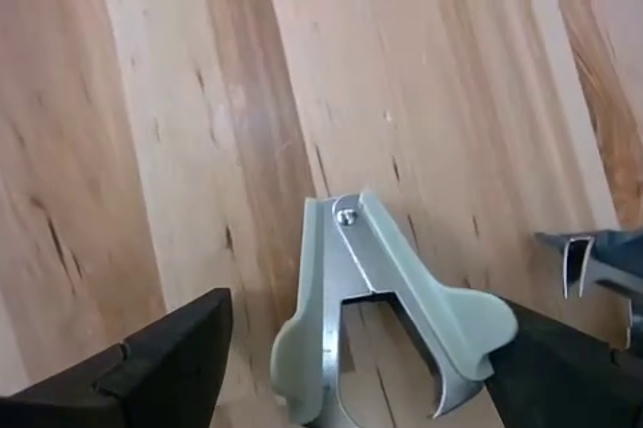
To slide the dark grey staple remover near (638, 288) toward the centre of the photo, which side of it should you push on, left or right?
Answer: right
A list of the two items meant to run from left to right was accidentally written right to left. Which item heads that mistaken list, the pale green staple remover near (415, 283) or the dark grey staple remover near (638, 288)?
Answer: the dark grey staple remover
